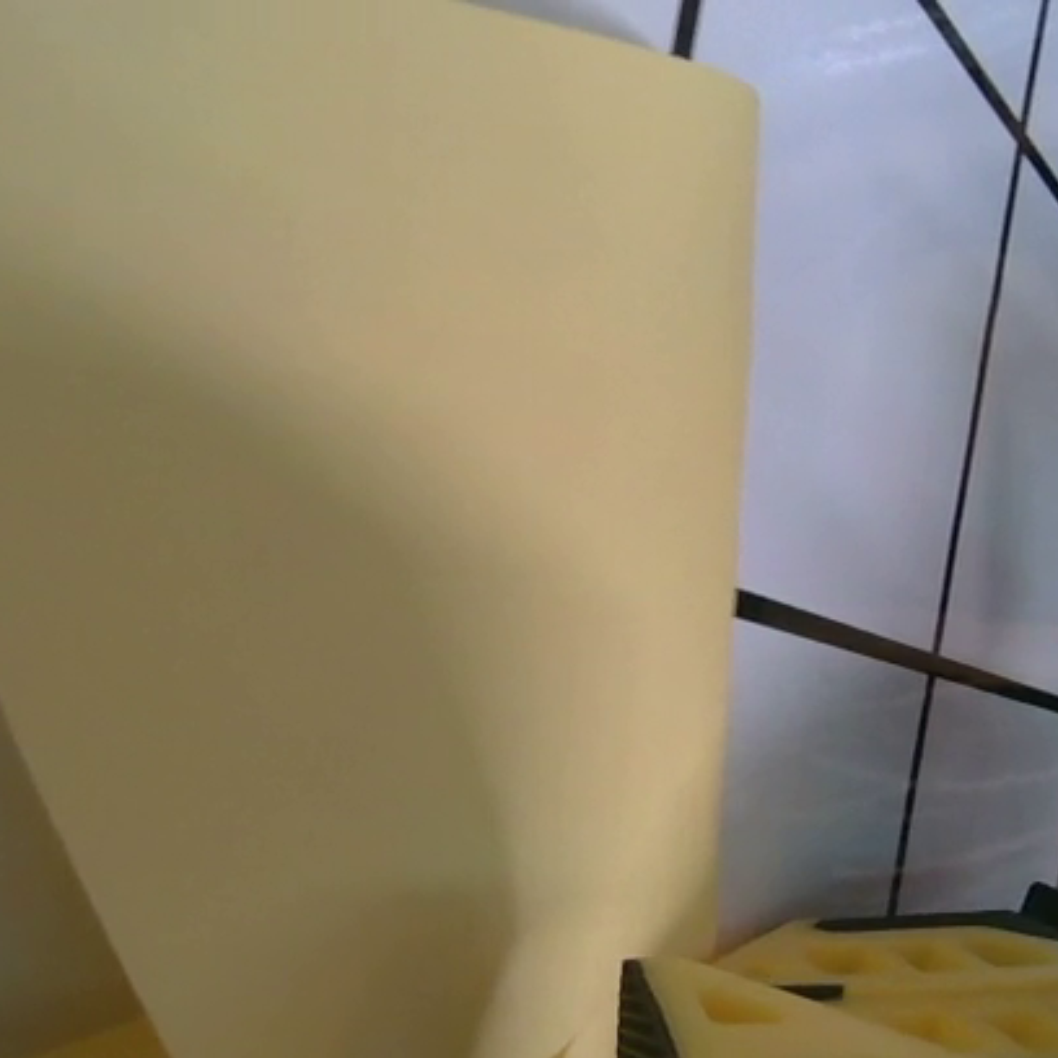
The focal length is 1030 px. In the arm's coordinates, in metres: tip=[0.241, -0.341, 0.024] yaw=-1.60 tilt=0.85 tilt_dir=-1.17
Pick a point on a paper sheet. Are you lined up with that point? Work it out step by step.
Paper sheet: pixel (309, 330)
Spot straight below the gripper: (448, 976)
Offset right in the image ≈ -0.012 m
Offset up in the image ≈ 0.060 m
Image right, in the arm's axes = (cos(yaw), sin(yaw)) = (cos(-1.60), sin(-1.60)) = (-0.029, -1.000)
Image up, in the arm's axes = (-sin(yaw), cos(yaw)) = (1.000, -0.029)
Move = offset right × image right + offset up × image up = -0.012 × (-0.029, -1.000) + 0.060 × (1.000, -0.029) = (0.060, 0.010) m
New position = tip + move = (0.241, -0.341) + (0.060, 0.010) = (0.301, -0.331) m
Distance to move = √(0.060² + 0.010²) = 0.061 m
Lined up (within 0.02 m)? 0.061 ≥ 0.02, so no
